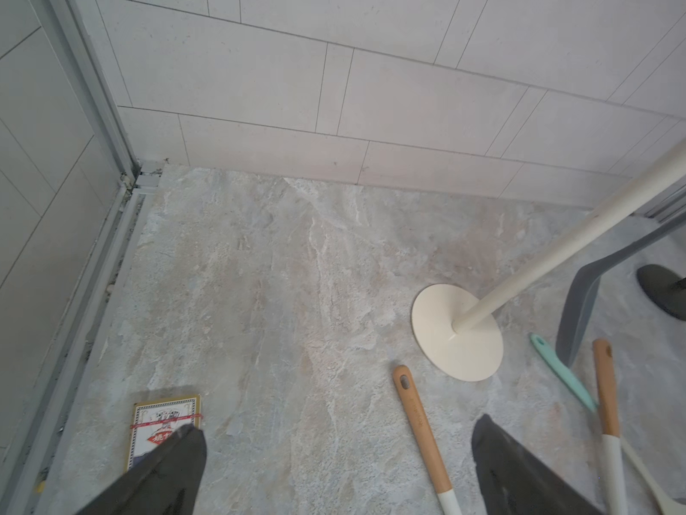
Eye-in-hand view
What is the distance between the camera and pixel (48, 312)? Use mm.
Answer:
Approx. 312 mm
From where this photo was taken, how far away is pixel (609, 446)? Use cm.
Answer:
Approx. 35.2 cm
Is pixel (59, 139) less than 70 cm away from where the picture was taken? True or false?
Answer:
True
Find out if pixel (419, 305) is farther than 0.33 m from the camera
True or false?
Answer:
True
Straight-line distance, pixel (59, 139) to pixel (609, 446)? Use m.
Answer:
Approx. 0.728 m
